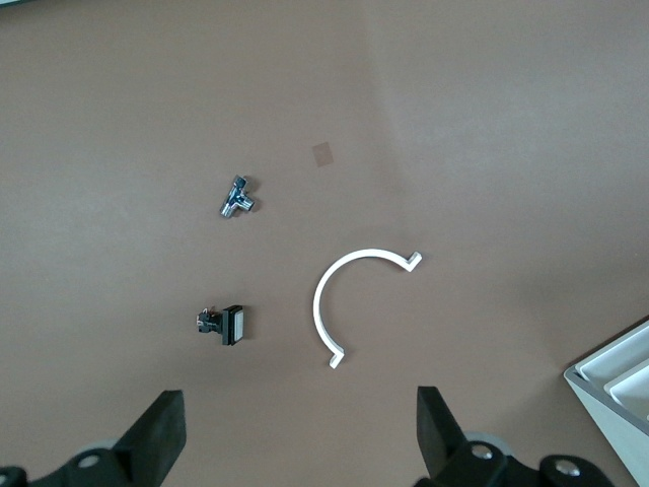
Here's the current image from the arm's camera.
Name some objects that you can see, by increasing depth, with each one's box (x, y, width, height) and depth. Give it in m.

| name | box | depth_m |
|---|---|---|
| white plastic tray | [575, 321, 74, 70] | 0.532 |
| white curved plastic handle | [313, 249, 109, 119] | 0.537 |

